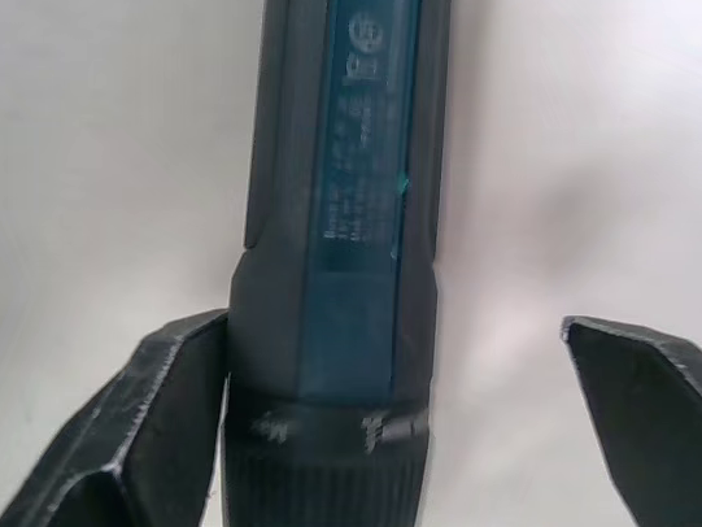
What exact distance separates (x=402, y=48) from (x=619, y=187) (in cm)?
6.3

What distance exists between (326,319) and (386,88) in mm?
36

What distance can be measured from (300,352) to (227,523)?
3.7 cm

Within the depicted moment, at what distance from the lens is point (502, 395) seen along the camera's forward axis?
0.361 ft

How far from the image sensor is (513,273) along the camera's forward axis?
4.40 inches

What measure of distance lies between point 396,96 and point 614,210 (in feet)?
0.204

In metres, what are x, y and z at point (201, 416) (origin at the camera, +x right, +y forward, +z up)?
(-0.024, 0.083, -0.025)

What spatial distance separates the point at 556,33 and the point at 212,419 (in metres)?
0.106

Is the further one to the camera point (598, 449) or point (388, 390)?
point (598, 449)

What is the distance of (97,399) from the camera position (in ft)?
0.218

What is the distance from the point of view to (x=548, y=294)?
111 mm

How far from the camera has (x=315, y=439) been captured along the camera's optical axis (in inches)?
3.11

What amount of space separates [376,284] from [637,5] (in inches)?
3.51

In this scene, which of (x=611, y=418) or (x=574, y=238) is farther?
(x=574, y=238)

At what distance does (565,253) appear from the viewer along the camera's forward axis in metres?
0.111

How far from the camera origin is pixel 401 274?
3.15 inches

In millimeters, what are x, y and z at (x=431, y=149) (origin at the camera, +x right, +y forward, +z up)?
(14, 85, 19)

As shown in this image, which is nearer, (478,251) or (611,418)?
(611,418)

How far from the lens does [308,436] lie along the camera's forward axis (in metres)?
0.079

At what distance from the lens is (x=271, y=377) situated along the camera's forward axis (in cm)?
8.2

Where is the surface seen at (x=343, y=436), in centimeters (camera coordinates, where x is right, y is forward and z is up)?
(-0.1, 7.9, -2.7)
